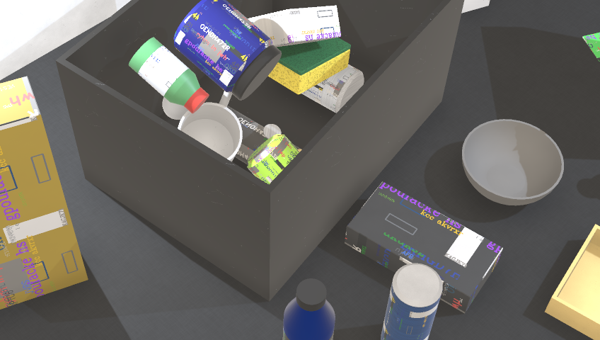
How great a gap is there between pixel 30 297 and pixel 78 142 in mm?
195

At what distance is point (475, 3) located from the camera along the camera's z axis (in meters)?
1.43

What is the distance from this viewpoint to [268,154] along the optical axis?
112.1cm

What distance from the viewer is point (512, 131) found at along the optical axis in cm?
125.4

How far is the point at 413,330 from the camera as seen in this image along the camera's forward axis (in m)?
1.02

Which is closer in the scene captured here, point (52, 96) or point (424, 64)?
point (424, 64)

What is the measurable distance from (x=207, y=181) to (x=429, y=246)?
290 mm

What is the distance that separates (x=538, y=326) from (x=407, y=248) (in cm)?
17.9

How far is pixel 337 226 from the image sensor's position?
3.918 feet

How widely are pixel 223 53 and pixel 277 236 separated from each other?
22.4 centimetres

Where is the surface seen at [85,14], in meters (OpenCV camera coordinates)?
(-0.329, -0.238, 1.450)

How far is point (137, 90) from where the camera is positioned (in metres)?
1.21

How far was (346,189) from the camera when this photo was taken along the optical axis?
3.804ft

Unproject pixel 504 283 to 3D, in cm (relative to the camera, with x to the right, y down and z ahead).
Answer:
(24.9, 13.8, 115.1)

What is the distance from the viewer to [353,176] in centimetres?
115.8

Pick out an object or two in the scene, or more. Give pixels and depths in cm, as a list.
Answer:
- jar (226, 47): 108.9 cm
- bottle (309, 314): 94.7 cm

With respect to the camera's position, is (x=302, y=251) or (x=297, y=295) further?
(x=302, y=251)

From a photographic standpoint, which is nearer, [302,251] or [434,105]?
[302,251]
